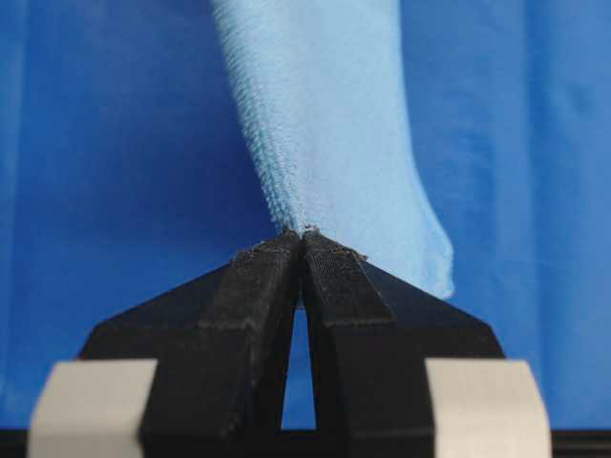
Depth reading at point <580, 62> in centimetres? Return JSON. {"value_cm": 31.5}
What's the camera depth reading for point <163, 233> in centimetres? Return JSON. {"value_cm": 32.2}
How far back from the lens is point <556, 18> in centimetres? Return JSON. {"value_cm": 31.9}
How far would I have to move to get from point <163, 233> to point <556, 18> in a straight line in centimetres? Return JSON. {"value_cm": 23.6}
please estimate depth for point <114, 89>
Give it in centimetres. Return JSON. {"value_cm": 33.1}
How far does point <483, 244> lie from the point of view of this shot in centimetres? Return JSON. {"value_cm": 30.5}
